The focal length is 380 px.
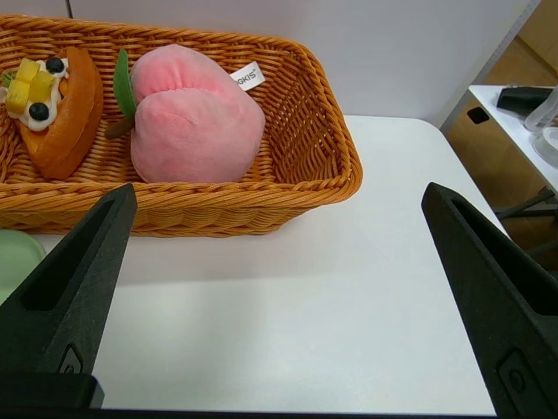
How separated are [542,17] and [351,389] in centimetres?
289.3

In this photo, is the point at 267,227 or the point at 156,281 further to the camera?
the point at 267,227

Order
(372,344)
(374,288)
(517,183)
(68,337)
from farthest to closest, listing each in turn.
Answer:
(517,183), (374,288), (372,344), (68,337)

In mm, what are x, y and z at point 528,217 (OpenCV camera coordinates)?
(972, 34, 1566)

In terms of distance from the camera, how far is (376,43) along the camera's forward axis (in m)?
0.392

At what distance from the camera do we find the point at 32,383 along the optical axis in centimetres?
5.8

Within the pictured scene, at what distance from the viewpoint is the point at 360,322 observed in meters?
0.290

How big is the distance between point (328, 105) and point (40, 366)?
268 millimetres

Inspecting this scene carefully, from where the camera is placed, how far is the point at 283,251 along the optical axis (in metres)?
0.318

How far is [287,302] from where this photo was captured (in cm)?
28.8

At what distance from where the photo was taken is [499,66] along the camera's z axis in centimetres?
226.5

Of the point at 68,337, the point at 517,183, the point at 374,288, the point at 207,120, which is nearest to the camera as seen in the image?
the point at 68,337

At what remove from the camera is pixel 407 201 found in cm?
39.2

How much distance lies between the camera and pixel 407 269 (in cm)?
33.5

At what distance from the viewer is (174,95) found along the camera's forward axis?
0.247 m

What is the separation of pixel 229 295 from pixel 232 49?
0.717 ft

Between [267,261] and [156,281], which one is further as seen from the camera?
[267,261]

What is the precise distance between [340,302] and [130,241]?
172 mm

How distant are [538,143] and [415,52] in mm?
675

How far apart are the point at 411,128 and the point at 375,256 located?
207mm

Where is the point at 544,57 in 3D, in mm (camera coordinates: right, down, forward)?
(1570, -901, 2391)

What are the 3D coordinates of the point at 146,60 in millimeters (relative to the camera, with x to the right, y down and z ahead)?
(-94, -105, 262)
